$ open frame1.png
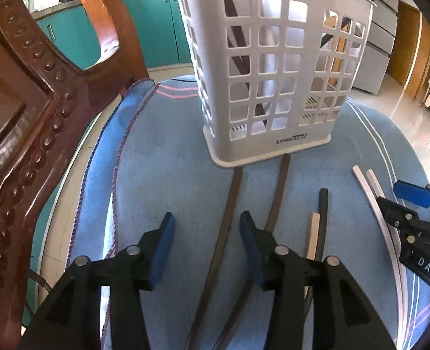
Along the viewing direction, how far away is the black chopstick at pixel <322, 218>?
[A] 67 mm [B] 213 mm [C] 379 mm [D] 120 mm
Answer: [D] 120 mm
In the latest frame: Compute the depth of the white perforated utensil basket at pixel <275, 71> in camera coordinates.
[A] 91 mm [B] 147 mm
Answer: [A] 91 mm
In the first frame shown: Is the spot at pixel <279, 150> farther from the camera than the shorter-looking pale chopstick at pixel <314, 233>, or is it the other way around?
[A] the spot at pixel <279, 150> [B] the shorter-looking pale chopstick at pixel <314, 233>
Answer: [A] the spot at pixel <279, 150>
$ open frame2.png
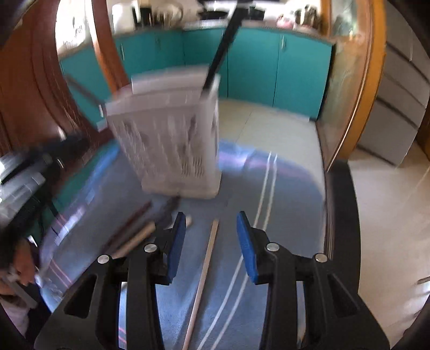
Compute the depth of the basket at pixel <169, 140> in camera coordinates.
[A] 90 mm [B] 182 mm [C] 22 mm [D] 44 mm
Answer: [B] 182 mm
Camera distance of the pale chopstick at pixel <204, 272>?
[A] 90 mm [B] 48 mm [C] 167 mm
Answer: [C] 167 mm
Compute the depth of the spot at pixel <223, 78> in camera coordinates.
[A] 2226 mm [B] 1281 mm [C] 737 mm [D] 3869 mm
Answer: [B] 1281 mm
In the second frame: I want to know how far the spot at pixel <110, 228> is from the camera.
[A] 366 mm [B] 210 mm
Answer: [B] 210 mm
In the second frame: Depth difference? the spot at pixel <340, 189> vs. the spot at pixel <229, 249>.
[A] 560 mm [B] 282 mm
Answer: [A] 560 mm
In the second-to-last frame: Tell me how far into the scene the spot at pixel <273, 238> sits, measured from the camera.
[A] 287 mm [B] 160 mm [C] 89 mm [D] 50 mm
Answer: [C] 89 mm
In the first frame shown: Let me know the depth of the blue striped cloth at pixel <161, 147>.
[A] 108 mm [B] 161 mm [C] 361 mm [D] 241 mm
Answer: [B] 161 mm
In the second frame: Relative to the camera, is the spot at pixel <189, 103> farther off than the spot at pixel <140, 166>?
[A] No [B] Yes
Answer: [A] No
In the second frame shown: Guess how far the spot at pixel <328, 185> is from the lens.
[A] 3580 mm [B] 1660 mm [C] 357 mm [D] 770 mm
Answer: [D] 770 mm
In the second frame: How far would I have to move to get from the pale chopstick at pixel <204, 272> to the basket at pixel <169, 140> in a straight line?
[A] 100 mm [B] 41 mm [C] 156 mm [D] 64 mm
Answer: [C] 156 mm
